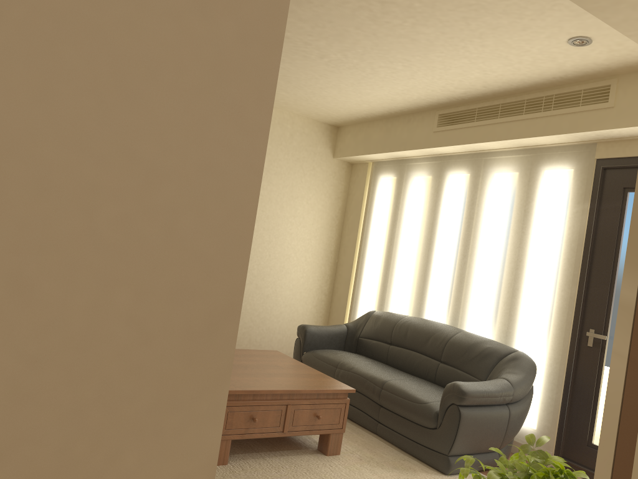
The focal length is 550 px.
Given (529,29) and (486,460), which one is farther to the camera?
(486,460)

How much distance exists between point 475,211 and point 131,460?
16.6 feet

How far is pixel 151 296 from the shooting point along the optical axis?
542 mm

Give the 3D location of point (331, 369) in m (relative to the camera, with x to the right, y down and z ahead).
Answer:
(0.11, 1.20, 5.09)

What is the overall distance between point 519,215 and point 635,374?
3907 mm

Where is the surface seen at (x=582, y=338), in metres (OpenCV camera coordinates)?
(2.04, 0.76, 4.27)

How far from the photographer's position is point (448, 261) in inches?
216

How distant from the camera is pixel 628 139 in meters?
4.13

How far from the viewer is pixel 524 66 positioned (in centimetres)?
410

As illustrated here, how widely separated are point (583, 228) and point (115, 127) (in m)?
4.45

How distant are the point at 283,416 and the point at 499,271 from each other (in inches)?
95.6

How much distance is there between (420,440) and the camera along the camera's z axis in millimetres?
4074

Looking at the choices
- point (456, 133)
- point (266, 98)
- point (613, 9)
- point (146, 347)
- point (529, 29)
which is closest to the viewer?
point (146, 347)

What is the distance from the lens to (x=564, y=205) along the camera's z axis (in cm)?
451

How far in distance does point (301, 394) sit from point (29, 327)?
339 cm

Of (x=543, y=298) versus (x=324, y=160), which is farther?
(x=324, y=160)

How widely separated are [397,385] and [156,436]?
4.07 metres

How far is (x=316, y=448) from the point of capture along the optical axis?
4002 mm

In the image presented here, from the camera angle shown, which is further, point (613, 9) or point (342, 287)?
point (342, 287)

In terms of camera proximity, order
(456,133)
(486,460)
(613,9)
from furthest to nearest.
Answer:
1. (456,133)
2. (486,460)
3. (613,9)

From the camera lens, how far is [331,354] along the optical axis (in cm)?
529

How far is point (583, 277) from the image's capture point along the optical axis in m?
4.31

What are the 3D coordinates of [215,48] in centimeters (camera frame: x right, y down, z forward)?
(-10, -19, 56)
